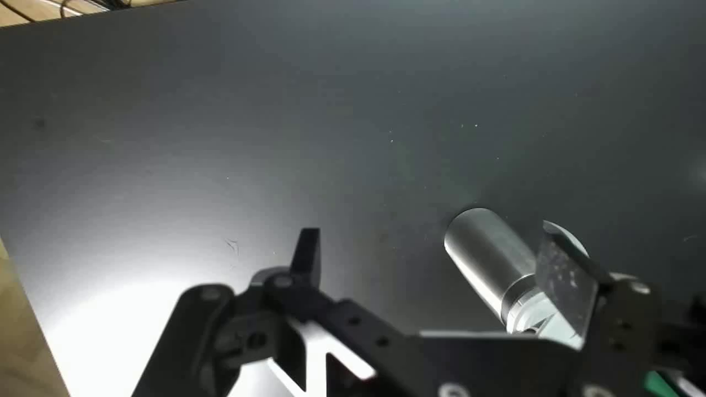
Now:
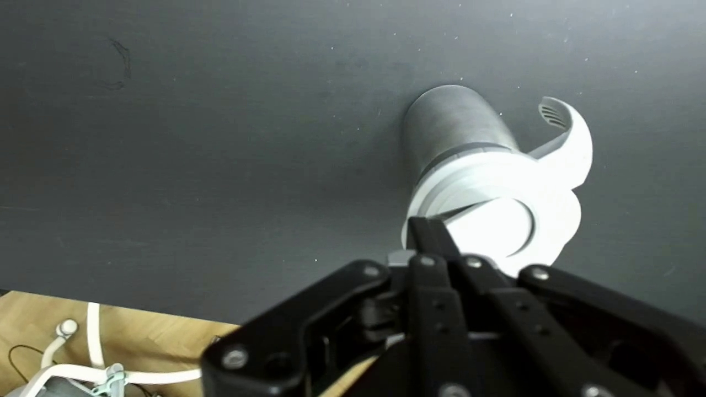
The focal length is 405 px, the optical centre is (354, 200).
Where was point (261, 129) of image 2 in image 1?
[342, 270]
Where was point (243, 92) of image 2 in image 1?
[325, 249]
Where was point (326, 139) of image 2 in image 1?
[390, 264]
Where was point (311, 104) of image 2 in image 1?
[375, 244]
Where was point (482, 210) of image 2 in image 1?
[550, 322]
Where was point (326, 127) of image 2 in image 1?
[389, 256]
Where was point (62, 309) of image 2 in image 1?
out of view
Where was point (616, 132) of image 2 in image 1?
[582, 211]
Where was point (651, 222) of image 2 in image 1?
[623, 259]
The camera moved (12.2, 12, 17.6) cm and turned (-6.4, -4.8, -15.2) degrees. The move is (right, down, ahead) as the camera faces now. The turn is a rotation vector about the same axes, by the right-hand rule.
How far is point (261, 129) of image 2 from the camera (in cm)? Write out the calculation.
Same point in image 1: (342, 270)
Lens distortion: small
Without the rotation = (342, 270) rotated by (6.4, 4.8, 15.2) degrees = (364, 224)
Shift in x = 364 - 261 = 103 px
Pixels from centre = 364 - 354 = 10 px
Depth = (focal length * move right - pixels from centre * move ahead) / shift = (405 * 12.2 - 10 * 17.6) / 103 = (4941 - 176) / 103 = 4765 / 103 = 46.3 cm
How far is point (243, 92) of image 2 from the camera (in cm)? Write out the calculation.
Same point in image 1: (325, 249)
Lens distortion: small
Without the rotation = (325, 249) rotated by (6.4, 4.8, 15.2) degrees = (353, 199)
Shift in x = 353 - 243 = 110 px
Pixels from centre = 353 - 354 = -1 px
Depth = (focal length * move right - pixels from centre * move ahead) / shift = (405 * 12.2 - (-1) * 17.6) / 110 = (4941 - (-17.6)) / 110 = 4958.6 / 110 = 45.1 cm
